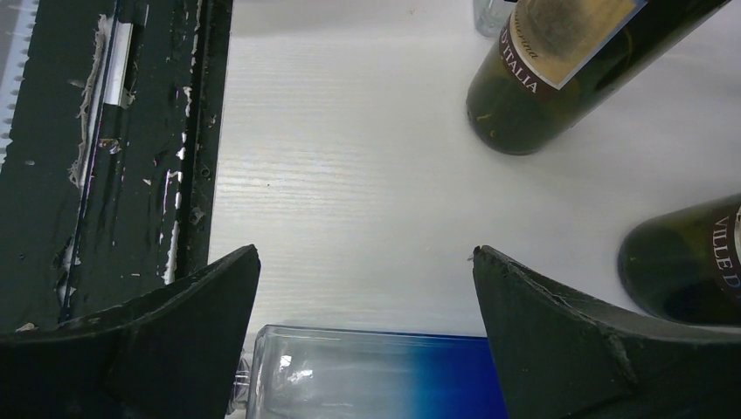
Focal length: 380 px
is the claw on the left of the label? yes
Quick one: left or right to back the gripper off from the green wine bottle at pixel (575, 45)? left
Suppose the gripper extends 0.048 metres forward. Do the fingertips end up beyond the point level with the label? yes
